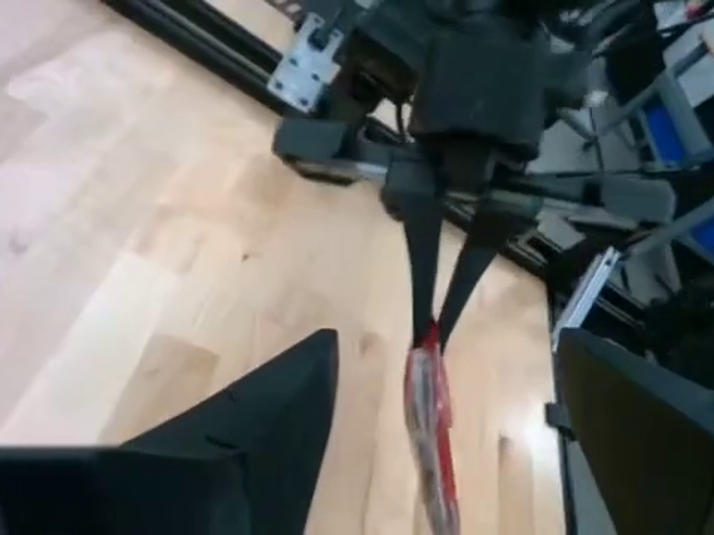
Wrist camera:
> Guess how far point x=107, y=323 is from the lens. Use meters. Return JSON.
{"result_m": 0.336}
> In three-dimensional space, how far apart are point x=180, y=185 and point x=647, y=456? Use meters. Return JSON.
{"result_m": 0.410}
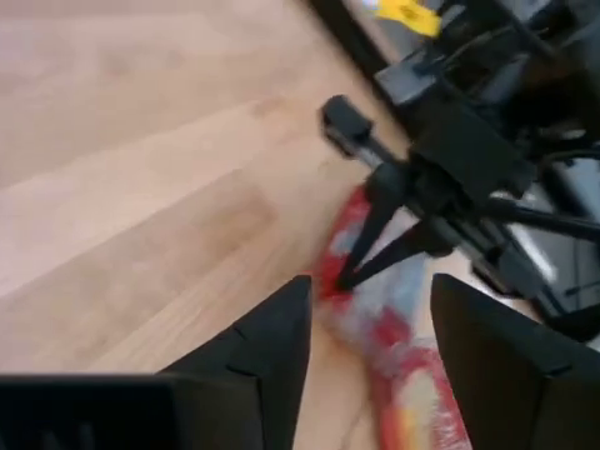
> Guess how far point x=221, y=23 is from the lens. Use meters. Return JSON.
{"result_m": 0.384}
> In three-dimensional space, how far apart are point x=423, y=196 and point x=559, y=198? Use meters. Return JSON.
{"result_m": 0.702}
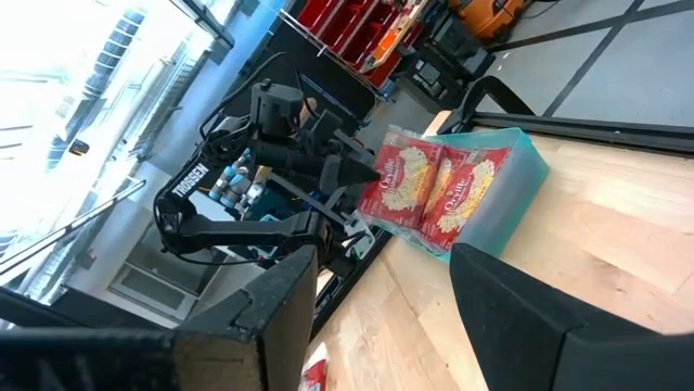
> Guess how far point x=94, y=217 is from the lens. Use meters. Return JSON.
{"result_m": 4.241}
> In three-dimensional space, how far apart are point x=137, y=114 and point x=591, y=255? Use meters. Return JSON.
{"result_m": 4.766}
